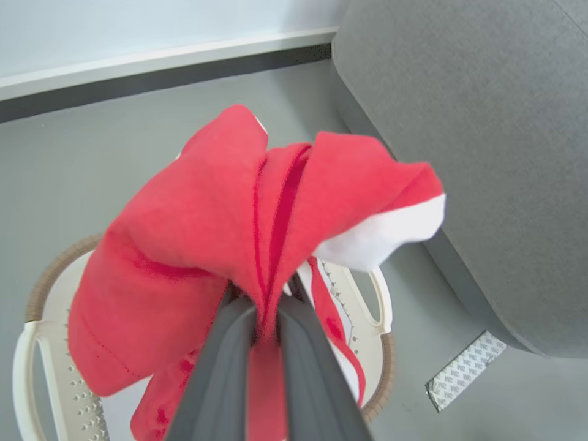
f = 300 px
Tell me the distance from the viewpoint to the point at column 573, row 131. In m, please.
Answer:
about 0.294 meters
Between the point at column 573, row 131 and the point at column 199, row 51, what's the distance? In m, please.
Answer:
about 0.488 meters
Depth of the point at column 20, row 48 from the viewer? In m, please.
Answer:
about 0.337 meters
